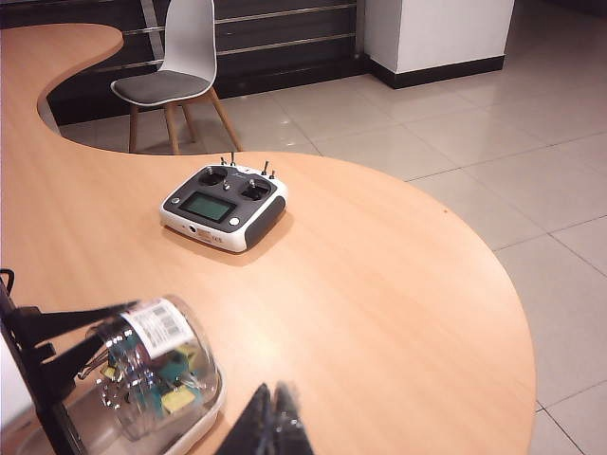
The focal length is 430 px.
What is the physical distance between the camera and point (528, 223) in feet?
6.380

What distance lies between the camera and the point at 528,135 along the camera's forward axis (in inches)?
103.64

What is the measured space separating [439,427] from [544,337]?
122.7cm

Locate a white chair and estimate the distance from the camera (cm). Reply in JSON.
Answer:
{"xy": [174, 65], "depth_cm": 230.3}

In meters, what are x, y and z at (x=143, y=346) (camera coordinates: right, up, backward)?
(-0.125, -0.091, -0.328)

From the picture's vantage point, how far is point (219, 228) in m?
0.626

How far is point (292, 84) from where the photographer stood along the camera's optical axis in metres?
3.434

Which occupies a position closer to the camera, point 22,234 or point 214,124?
point 22,234

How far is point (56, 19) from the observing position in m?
2.606

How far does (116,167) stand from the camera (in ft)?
2.833

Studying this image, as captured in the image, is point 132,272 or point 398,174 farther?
point 398,174

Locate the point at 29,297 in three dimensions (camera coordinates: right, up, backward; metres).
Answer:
(-0.376, -0.096, -0.584)

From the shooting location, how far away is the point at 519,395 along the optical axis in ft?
1.474

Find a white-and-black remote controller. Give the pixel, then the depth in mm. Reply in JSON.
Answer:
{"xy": [227, 205], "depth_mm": 660}

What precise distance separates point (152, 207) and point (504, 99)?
300.2cm

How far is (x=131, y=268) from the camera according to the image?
62.4cm

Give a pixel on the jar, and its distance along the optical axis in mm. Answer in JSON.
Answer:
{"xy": [152, 370], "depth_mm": 329}

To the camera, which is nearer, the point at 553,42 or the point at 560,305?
the point at 560,305

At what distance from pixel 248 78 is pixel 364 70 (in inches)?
38.65

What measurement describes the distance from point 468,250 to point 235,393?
38.2cm
